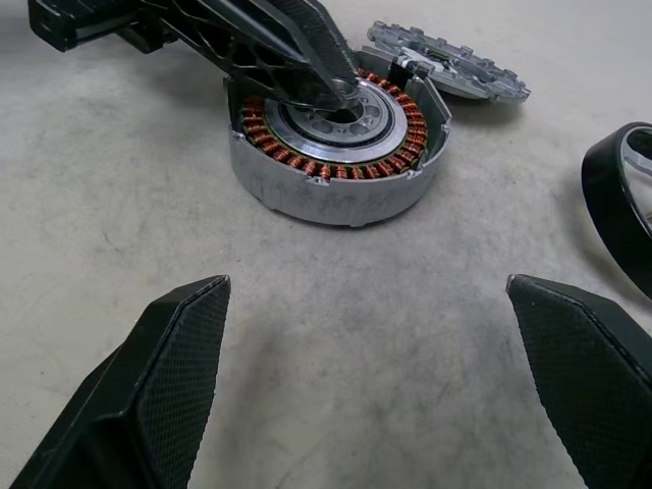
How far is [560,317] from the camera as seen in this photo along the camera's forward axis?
0.256 ft

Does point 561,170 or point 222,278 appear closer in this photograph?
point 222,278

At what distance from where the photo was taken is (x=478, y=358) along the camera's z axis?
13.4 cm

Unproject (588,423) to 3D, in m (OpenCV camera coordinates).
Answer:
(0.046, 0.031, 0.069)

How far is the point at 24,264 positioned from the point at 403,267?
129 mm

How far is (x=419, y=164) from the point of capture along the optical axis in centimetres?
16.2

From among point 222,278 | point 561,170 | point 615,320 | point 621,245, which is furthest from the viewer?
point 561,170

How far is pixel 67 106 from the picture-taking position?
17.4 centimetres

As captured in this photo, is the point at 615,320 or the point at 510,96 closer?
the point at 615,320

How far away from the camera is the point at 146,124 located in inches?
6.87

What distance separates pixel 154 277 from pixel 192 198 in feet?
0.12

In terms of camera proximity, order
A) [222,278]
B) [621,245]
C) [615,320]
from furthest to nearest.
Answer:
[621,245] → [222,278] → [615,320]

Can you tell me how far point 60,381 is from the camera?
0.11 m

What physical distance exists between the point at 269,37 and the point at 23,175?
0.348ft

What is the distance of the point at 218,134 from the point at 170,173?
0.03 metres

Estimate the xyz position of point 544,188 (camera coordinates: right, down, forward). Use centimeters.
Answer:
(10.5, -2.7, 18.8)

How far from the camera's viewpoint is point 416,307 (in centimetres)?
14.2

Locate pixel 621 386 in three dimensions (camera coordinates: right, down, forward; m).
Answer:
(0.046, 0.022, 0.061)

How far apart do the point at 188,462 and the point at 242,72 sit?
0.402 ft

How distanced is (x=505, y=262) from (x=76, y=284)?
0.16 m

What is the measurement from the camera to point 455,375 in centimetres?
13.0

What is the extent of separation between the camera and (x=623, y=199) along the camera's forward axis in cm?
14.0
